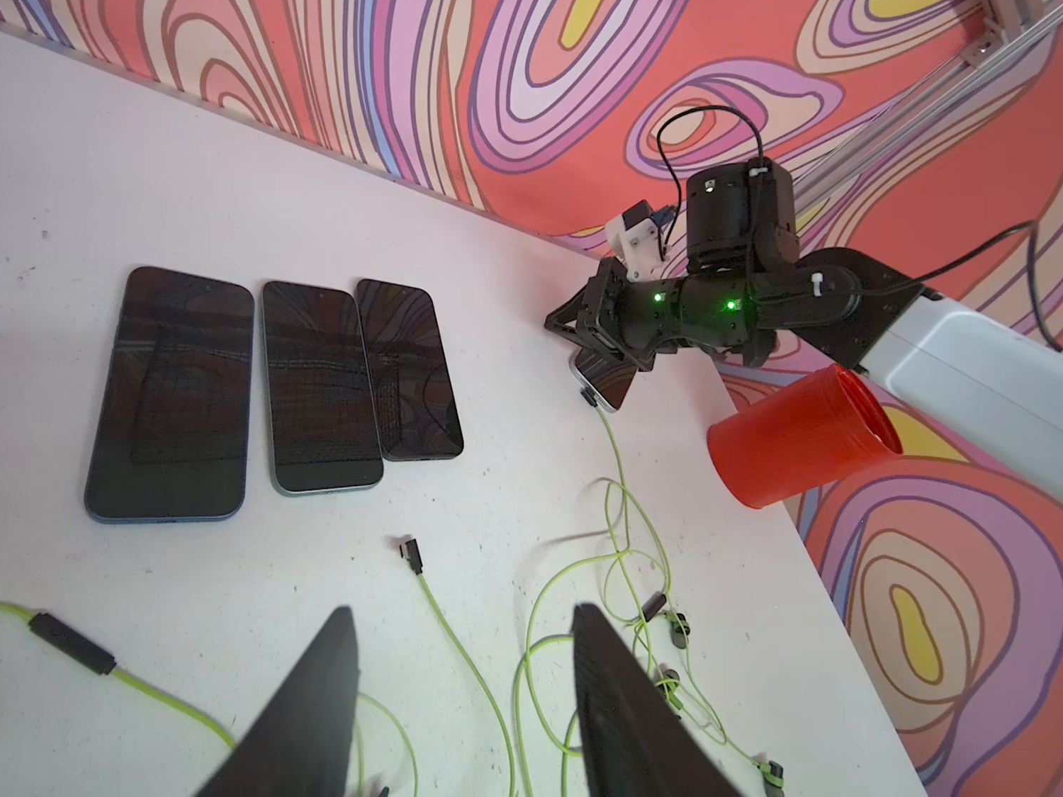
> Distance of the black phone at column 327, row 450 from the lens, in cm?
30.5 centimetres.
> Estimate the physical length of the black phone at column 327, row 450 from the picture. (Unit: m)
0.146 metres.
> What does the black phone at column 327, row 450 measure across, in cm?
6.9 centimetres.
